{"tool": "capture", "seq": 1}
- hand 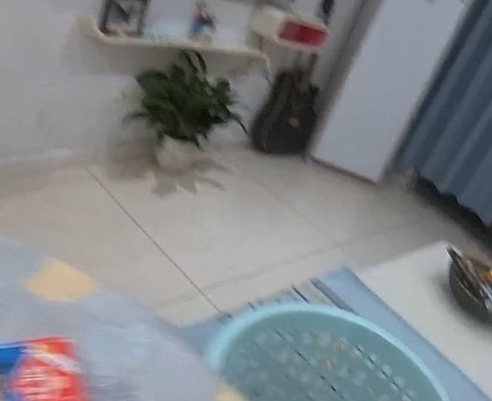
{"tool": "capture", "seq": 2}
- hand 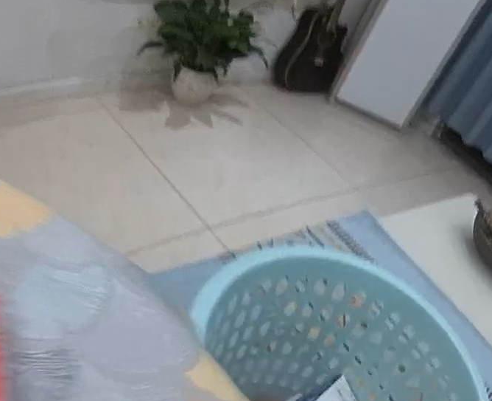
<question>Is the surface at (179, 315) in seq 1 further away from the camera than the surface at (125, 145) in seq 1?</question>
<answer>No</answer>
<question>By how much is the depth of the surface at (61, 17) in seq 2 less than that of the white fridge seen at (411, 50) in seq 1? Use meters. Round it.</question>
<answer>0.8</answer>
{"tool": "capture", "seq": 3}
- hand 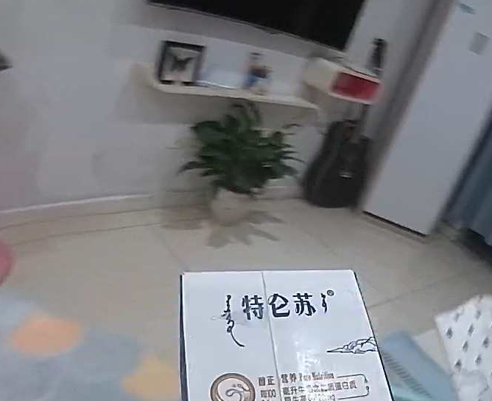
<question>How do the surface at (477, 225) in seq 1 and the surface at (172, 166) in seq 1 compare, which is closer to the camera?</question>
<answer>surface at (172, 166) in seq 1</answer>
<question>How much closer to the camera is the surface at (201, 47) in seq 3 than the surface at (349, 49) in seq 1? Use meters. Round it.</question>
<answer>0.8</answer>
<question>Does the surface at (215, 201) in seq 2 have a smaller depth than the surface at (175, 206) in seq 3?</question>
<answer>Yes</answer>
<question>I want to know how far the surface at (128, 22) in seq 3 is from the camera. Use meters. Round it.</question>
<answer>1.6</answer>
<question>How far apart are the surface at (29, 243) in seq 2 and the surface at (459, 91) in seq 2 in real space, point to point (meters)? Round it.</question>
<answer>2.8</answer>
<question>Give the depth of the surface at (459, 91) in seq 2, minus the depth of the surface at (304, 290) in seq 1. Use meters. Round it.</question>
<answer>1.6</answer>
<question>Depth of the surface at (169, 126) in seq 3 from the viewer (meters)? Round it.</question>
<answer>1.9</answer>
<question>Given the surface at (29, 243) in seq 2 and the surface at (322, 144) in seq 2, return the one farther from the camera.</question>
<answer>surface at (322, 144) in seq 2</answer>
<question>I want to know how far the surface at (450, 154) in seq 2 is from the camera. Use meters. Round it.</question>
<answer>2.7</answer>
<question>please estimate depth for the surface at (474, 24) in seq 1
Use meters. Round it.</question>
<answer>2.4</answer>
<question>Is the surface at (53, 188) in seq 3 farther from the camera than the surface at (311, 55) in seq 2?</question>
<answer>No</answer>
